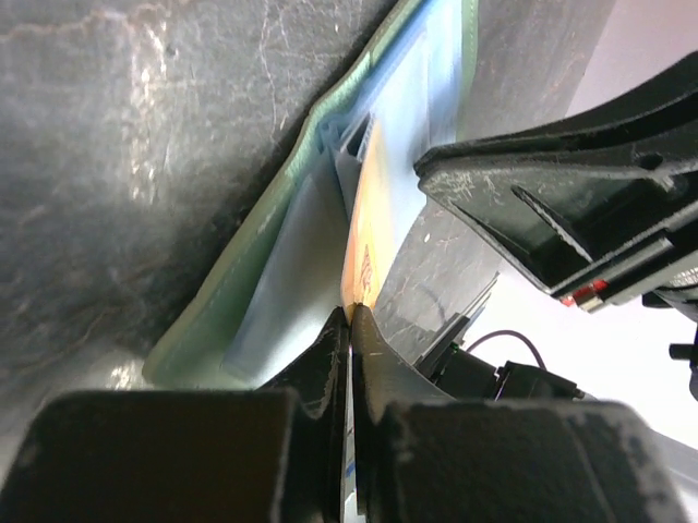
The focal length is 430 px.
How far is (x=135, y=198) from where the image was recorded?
0.082 m

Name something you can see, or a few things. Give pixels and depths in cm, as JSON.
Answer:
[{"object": "card", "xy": [368, 245], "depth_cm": 15.1}]

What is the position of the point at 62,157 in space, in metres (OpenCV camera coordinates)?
(-0.047, -0.017, 0.067)

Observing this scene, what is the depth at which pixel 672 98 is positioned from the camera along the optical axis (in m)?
0.164

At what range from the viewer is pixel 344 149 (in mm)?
125

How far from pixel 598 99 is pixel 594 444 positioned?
0.718 metres

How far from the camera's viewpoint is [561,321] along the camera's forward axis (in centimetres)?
72.3

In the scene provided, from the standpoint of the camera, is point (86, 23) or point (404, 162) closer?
point (86, 23)

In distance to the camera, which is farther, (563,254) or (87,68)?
(563,254)

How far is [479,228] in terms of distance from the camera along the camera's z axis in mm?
177

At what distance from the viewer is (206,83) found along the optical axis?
84mm

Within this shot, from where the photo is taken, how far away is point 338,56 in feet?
0.378

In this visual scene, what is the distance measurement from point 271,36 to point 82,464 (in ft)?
0.293

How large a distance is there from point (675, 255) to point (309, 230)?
0.148 m

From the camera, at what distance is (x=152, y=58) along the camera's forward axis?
7.3 cm

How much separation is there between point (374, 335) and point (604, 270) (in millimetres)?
116

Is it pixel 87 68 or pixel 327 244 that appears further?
pixel 327 244

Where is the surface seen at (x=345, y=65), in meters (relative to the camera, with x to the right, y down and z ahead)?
(-0.003, -0.055, 0.120)
